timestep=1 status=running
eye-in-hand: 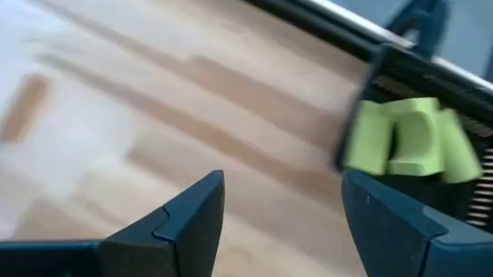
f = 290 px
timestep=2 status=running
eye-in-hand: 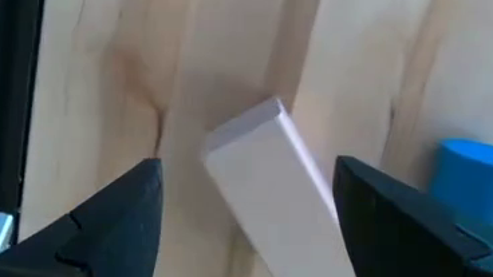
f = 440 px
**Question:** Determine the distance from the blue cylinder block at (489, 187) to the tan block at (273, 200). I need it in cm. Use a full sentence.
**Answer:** The estimated distance from the tan block at (273, 200) to the blue cylinder block at (489, 187) is 6.7 centimetres.

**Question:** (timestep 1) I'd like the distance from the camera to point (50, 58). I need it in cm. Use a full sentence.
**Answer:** The distance between the lens and point (50, 58) is 25.8 centimetres.

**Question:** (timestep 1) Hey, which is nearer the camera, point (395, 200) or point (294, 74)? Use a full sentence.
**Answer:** Out of point (395, 200) and point (294, 74), closest to the camera is point (395, 200).

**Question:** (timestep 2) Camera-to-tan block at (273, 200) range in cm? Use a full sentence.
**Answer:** Judging by eye, the tan block at (273, 200) is 14.5 centimetres from the camera.

